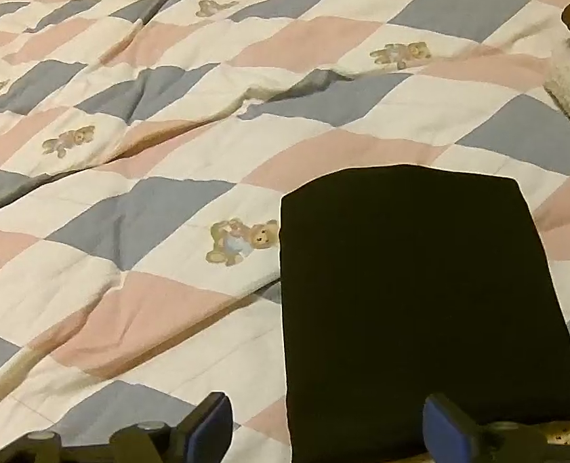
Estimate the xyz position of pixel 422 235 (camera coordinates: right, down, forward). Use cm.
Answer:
(11.6, 0.2, 42.2)

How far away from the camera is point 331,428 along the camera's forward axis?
34.6 cm

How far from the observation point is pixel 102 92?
697 mm

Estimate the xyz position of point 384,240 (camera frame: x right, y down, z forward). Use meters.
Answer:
(0.083, 0.007, 0.424)

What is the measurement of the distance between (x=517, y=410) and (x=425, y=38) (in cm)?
52.6

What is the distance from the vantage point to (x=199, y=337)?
44.6cm

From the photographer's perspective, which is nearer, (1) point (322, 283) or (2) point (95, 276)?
(1) point (322, 283)

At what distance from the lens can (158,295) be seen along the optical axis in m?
0.473

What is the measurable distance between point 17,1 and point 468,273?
3.817 feet

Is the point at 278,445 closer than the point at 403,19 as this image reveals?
Yes

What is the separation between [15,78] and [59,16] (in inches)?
7.77

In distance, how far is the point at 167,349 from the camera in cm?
44.6

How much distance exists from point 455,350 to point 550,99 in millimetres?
402

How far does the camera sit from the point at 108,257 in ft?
1.693

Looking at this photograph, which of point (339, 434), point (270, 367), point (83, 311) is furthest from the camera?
point (83, 311)

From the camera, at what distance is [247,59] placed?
2.273 ft

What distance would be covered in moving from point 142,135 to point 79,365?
1.030 feet

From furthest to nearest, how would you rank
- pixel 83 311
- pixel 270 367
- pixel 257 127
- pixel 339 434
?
pixel 257 127 → pixel 83 311 → pixel 270 367 → pixel 339 434

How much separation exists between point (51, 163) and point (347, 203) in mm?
411

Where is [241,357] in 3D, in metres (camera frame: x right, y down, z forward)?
(-0.038, 0.106, 0.421)

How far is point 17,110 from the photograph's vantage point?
28.92 inches

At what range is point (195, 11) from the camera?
804mm
